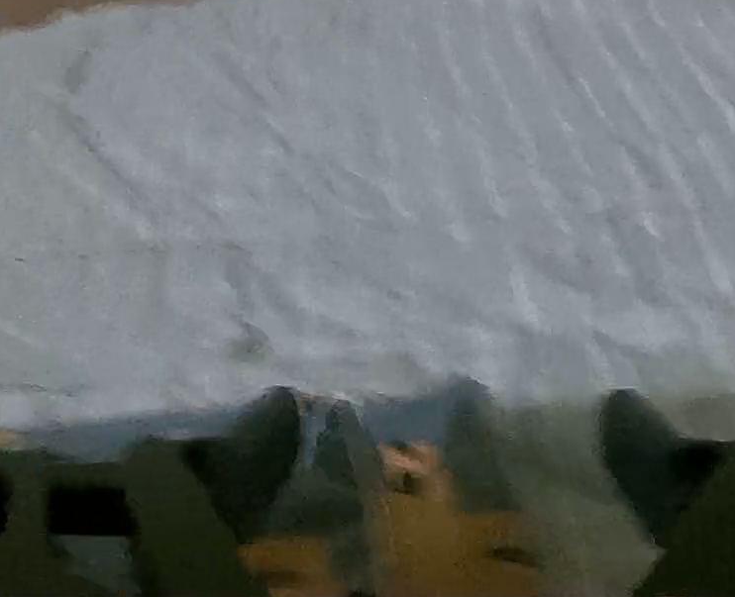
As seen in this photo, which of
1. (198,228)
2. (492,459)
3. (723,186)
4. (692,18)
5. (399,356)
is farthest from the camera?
(692,18)

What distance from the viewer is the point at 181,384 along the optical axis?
0.21 meters

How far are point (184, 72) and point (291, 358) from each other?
0.685 feet

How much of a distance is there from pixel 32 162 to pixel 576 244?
0.810 ft

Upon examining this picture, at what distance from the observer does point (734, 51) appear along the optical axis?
0.29 metres

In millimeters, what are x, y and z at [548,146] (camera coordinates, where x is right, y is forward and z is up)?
(67, 268, 57)

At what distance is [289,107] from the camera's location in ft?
1.04

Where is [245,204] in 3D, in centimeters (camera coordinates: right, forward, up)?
(-4.6, 27.2, 3.4)

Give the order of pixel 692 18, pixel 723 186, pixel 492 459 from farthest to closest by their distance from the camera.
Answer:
pixel 692 18, pixel 723 186, pixel 492 459

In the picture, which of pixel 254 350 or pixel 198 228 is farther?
pixel 198 228

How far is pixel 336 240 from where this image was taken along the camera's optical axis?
25.0 centimetres

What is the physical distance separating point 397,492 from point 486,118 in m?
0.17

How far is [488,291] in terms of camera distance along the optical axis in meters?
0.22

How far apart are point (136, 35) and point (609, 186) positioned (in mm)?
301

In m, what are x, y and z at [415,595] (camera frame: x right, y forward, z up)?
(0.009, 0.144, -0.061)

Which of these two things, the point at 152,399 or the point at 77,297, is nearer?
the point at 152,399

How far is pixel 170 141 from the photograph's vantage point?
31.3 centimetres

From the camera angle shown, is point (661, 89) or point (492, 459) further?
point (661, 89)

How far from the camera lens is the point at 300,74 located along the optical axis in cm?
33.8

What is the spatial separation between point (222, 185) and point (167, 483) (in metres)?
0.21

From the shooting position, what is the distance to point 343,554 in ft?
0.50

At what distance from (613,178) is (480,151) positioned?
5.1 cm

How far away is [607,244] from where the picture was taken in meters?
0.22
